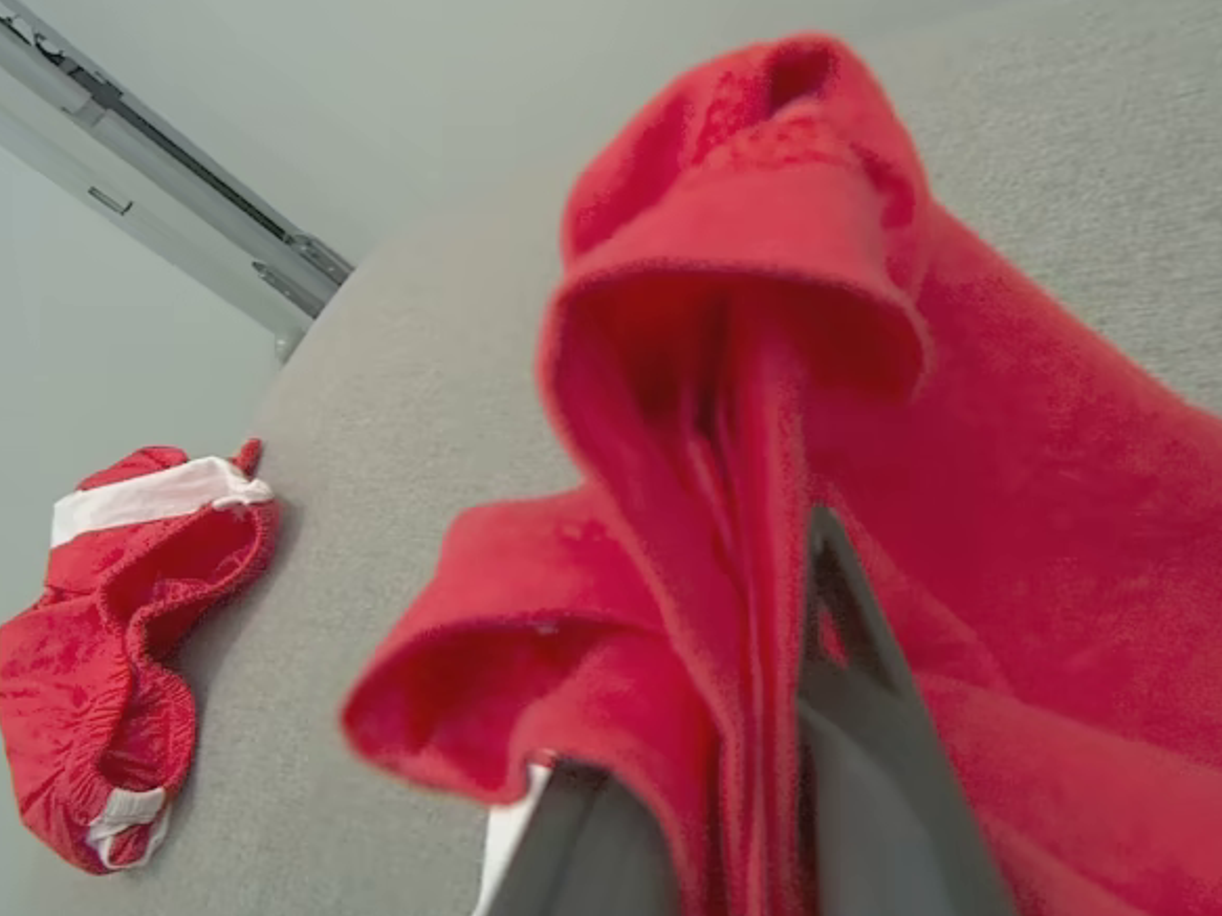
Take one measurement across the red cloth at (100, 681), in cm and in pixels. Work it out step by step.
Real span ≈ 15.6 cm
Edge pixels: (39, 837), (165, 517)
Span in the image = sqrt((165 - 39)^2 + (837 - 517)^2) = 344 px
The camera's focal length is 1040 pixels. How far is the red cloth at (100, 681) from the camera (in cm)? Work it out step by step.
Depth = focal length * real span / span in the image = 1040 * 15.6 / 344 = 47.2 cm
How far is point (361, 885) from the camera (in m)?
0.357
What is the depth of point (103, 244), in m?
0.972
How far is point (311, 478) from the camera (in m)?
0.547
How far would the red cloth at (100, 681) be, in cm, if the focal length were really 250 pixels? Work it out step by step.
Depth = focal length * real span / span in the image = 250 * 15.6 / 344 = 11.3 cm
